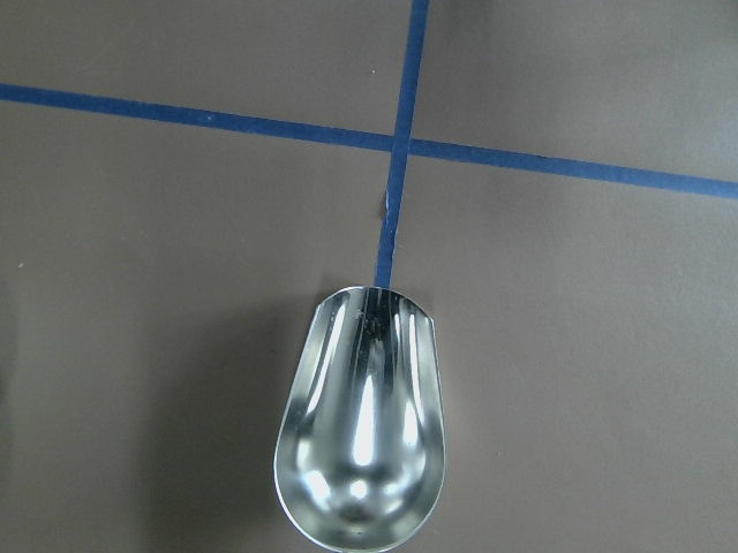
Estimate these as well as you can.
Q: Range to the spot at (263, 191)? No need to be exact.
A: Estimated at 33cm.
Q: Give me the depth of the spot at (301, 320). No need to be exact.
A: 34cm or so.
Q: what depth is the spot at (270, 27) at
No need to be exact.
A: It's roughly 32cm from the lens.
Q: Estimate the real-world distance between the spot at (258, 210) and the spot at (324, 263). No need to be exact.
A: That's roughly 5cm.
